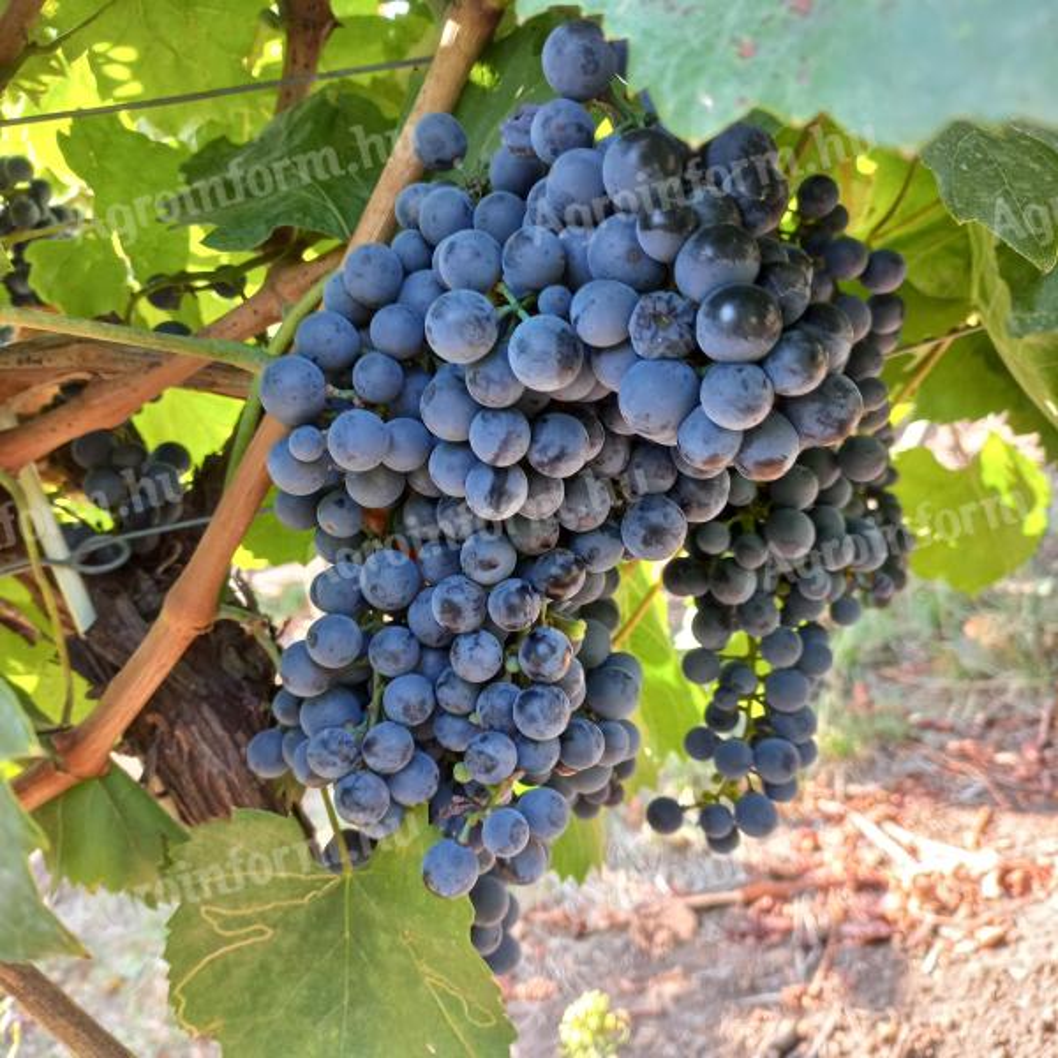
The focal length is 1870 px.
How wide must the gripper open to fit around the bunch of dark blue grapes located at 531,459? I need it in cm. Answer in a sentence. The real width of the bunch of dark blue grapes located at 531,459 is roughly 13.4 cm.
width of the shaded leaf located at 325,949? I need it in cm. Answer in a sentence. The real-world width of the shaded leaf located at 325,949 is close to 8.7 cm.
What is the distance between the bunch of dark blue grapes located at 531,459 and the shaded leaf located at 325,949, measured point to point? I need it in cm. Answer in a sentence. The distance from the bunch of dark blue grapes located at 531,459 to the shaded leaf located at 325,949 is 15.6 cm.
